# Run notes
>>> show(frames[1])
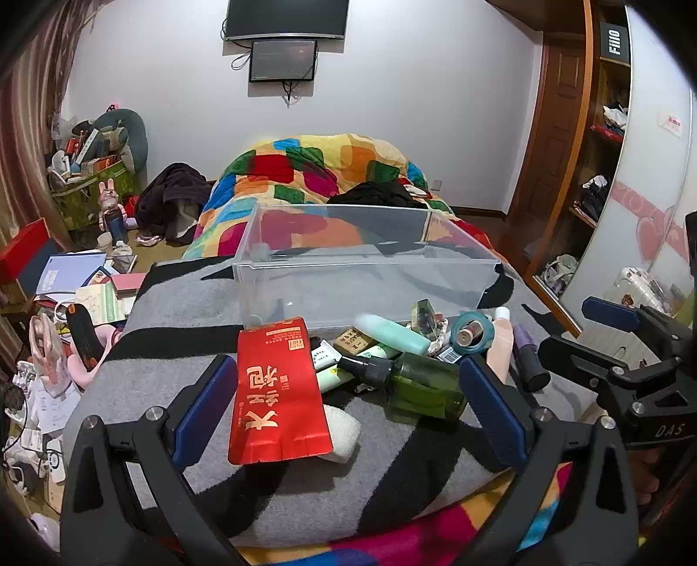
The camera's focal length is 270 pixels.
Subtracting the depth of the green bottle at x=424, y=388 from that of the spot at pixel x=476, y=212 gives 212 cm.
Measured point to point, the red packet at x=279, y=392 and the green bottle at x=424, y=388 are 9 cm apart.
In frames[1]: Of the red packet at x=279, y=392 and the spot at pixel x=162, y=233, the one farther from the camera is the spot at pixel x=162, y=233.
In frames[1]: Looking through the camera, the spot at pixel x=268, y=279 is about 20 cm away.
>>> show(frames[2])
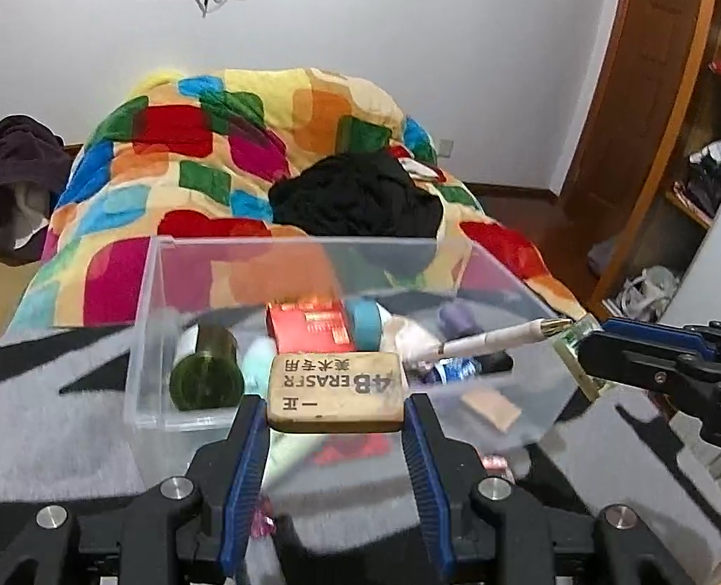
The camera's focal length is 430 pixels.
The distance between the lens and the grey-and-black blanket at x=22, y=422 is 19 cm.
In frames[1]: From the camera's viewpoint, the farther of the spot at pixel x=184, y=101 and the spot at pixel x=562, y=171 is the spot at pixel x=562, y=171.
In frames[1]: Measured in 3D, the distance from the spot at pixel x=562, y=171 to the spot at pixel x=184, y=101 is 278 cm.
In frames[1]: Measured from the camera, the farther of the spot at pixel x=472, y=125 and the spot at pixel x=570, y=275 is the spot at pixel x=472, y=125.
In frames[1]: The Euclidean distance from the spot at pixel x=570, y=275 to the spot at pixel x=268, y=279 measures 164 cm.
